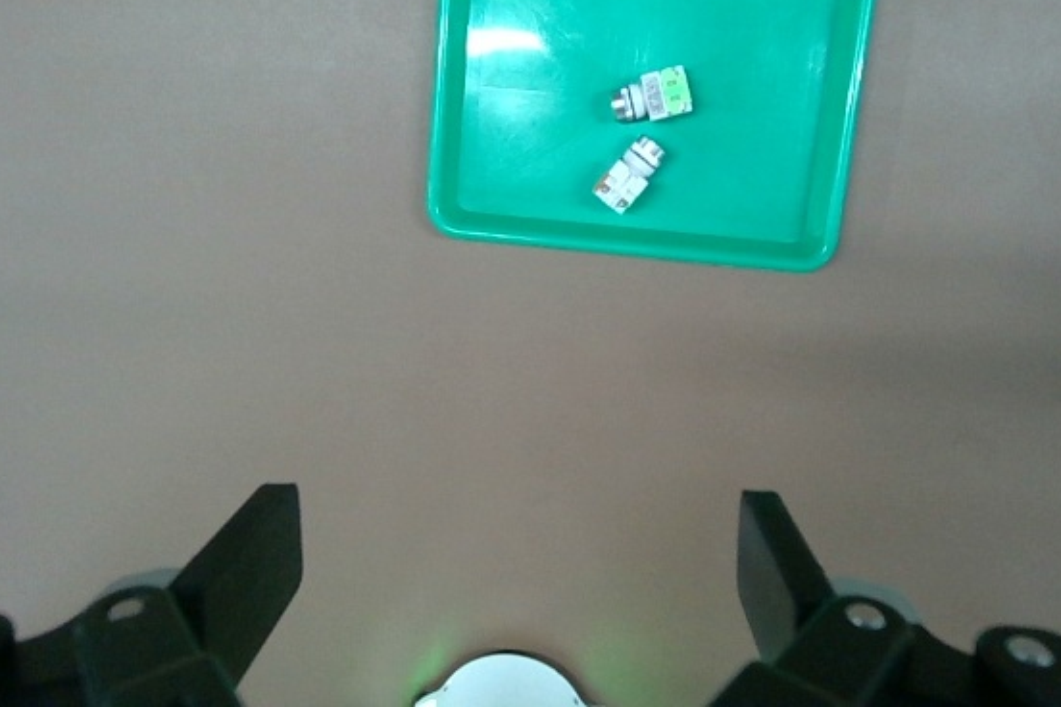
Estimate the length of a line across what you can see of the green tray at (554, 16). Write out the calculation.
Real size ~ 33.4 cm
Edge pixels: (437, 77), (855, 113)
Size in the image = sqrt((855 - 437)**2 + (113 - 77)**2) = 420 px
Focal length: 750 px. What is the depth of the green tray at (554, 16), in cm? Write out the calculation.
Depth = focal length * real size / size in the image = 750 * 33.4 / 420 = 59.6 cm
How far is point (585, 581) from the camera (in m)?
0.695
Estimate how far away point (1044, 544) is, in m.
0.664
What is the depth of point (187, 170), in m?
0.648
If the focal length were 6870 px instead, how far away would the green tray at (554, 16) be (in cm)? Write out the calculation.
Depth = focal length * real size / size in the image = 6870 * 33.4 / 420 = 546.3 cm
